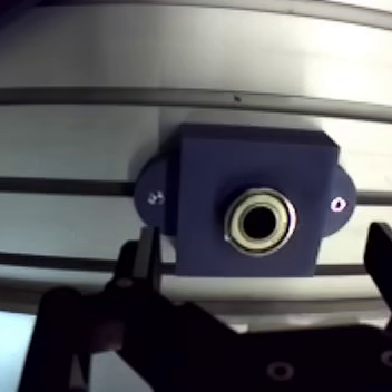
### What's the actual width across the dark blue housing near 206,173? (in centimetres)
Approximately 7.7 centimetres

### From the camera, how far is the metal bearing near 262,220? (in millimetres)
Approximately 199 millimetres

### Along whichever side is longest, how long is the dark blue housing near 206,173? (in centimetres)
Approximately 11.8 centimetres

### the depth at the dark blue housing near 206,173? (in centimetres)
Approximately 19.5 centimetres

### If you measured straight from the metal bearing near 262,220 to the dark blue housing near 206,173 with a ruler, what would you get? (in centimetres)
Approximately 3.5 centimetres

